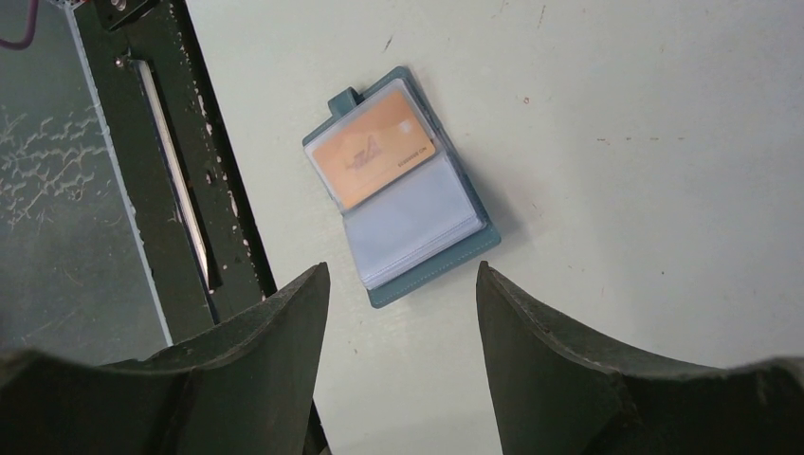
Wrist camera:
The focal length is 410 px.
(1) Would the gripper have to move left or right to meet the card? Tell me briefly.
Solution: Easy: left.
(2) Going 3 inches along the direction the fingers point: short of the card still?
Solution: yes
